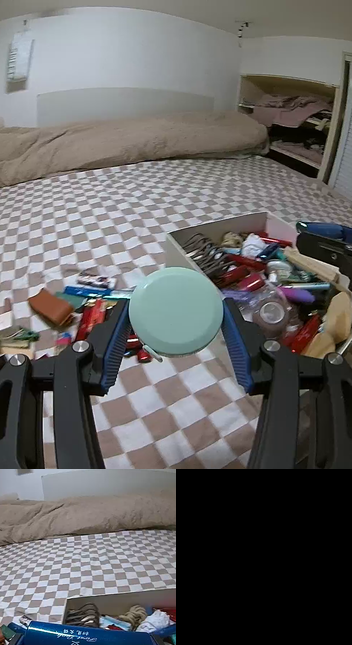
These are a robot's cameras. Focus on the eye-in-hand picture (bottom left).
i need the depth for the spot at pixel x=98, y=497
Answer in cm.
Answer:
114.7
I'd like the distance from the camera to the blue metallic tube seen at x=85, y=640. Answer in cm.
Answer:
9.6
Camera-to-spot at pixel x=35, y=502 range? Answer in cm.
Answer:
120.3
Range to the spot at pixel x=5, y=594? Answer in cm.
Answer:
58.0
How far is the spot at pixel x=31, y=489 from where the picture was taken? Answer in cm.
Answer:
126.0
